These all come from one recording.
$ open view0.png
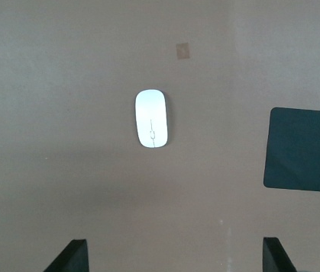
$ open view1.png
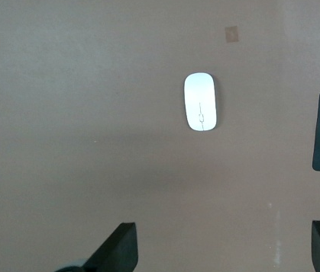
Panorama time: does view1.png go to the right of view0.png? no
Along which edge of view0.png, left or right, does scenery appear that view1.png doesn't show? right
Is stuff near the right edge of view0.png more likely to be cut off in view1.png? yes
